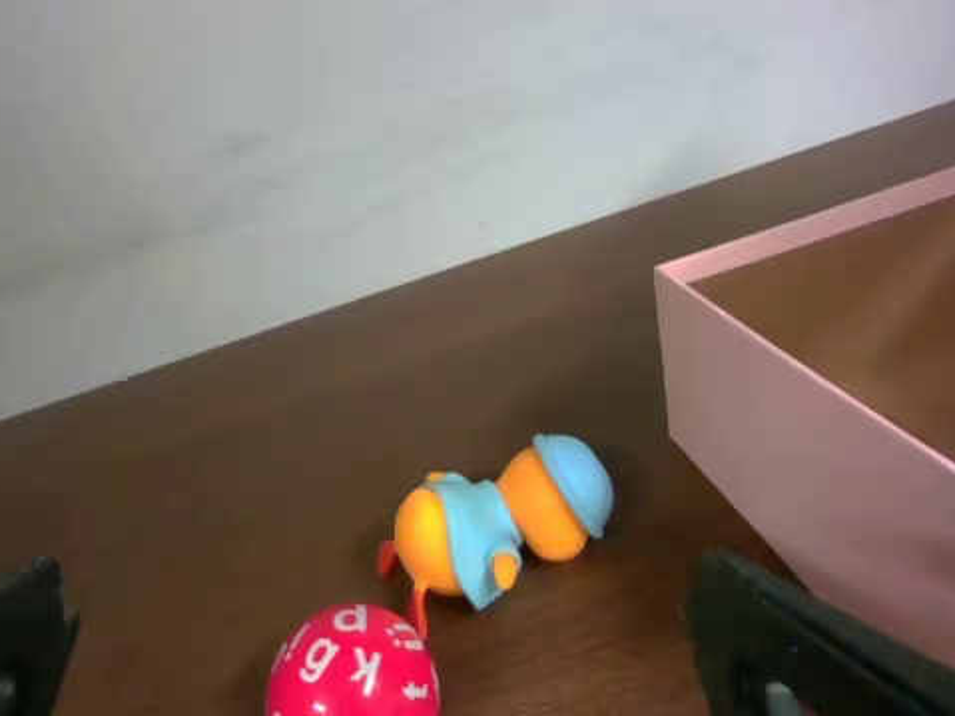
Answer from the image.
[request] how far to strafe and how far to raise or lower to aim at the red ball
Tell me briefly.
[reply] That's 1.0 cm to the left and 11.3 cm down.
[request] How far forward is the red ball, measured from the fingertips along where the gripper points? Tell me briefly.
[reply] Roughly 7.5 cm ahead of the tips.
